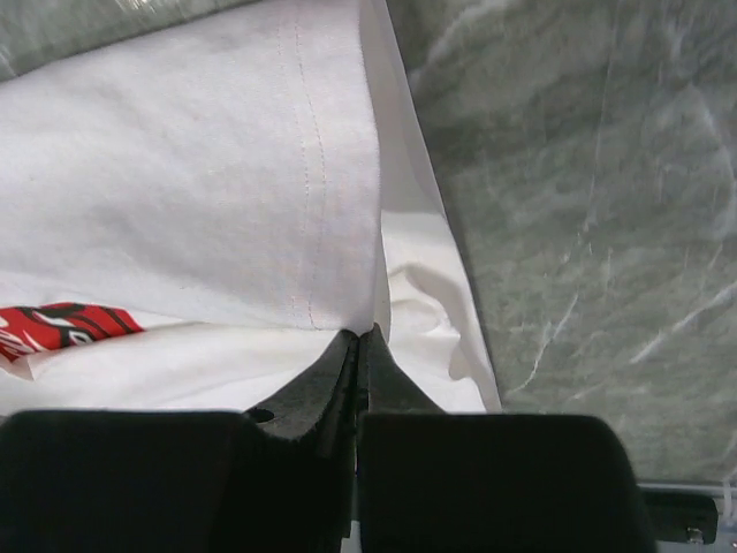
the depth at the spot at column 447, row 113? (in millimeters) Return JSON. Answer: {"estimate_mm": 155}
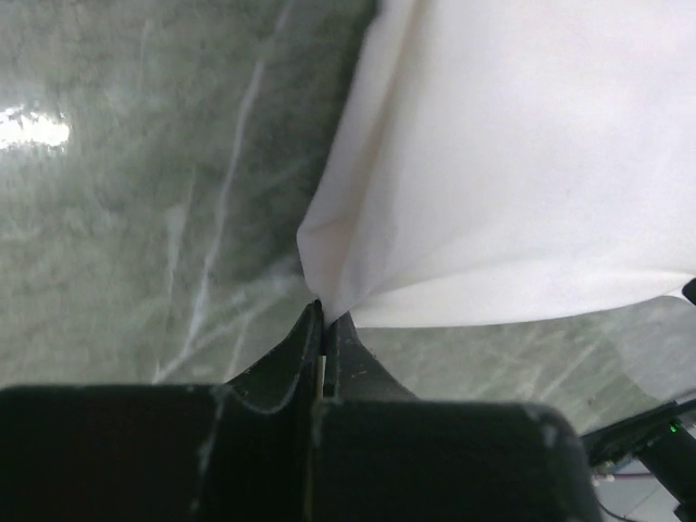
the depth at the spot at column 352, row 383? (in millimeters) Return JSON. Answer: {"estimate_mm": 82}
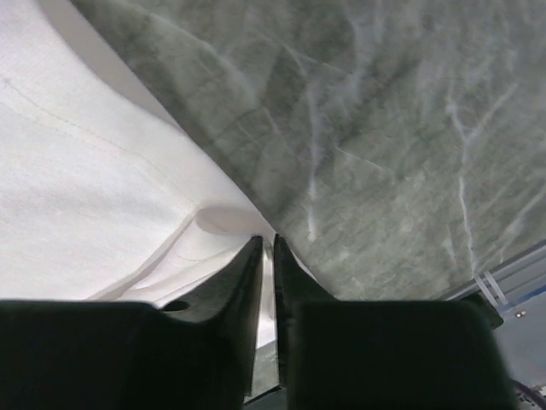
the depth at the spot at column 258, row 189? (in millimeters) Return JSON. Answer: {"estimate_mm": 142}
